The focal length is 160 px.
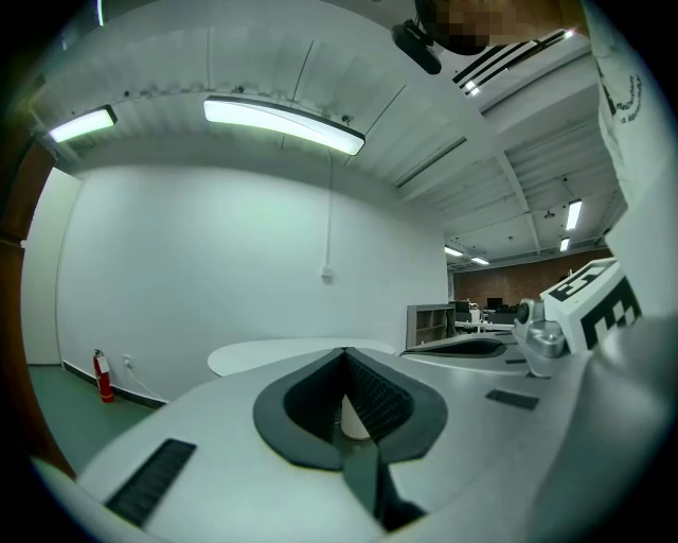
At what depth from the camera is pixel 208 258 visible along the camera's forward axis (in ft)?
3.307

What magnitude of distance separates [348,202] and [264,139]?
1.073m

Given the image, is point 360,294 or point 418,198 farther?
point 418,198

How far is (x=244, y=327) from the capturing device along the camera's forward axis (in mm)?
1063

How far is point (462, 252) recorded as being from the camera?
3.121 meters

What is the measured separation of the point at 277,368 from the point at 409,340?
1.855 metres

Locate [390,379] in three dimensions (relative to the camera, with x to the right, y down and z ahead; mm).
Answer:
(24, 51, 65)

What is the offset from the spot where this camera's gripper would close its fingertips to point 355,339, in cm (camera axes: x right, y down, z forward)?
(12.2, 52.3, 116.0)

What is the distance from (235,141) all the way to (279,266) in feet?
4.422

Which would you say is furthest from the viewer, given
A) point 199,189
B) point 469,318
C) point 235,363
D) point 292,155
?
point 469,318

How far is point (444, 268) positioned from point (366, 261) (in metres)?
1.375

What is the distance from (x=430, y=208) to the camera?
2130 millimetres

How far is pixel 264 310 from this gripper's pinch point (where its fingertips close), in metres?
1.208

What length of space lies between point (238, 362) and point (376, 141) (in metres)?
1.973

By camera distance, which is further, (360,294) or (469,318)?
(469,318)

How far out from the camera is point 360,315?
4.772 ft

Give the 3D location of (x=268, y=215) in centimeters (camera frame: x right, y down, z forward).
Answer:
(-59.2, -45.9, 122.5)

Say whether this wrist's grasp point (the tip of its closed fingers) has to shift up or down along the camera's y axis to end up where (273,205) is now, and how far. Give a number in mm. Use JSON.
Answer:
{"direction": "up", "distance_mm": 615}

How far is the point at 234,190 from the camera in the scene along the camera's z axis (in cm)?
112.6

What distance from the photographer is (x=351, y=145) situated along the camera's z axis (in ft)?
3.276

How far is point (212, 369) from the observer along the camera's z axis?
0.531 metres

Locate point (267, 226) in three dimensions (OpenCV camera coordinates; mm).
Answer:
(-590, -364, 1214)

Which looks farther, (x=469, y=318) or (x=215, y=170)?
(x=469, y=318)

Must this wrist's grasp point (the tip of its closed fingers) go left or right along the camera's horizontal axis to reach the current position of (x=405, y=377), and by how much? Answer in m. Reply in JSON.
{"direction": "right", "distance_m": 0.023}

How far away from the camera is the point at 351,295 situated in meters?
1.439

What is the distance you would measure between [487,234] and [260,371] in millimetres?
4260

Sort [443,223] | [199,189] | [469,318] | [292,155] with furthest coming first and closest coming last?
1. [469,318]
2. [443,223]
3. [292,155]
4. [199,189]
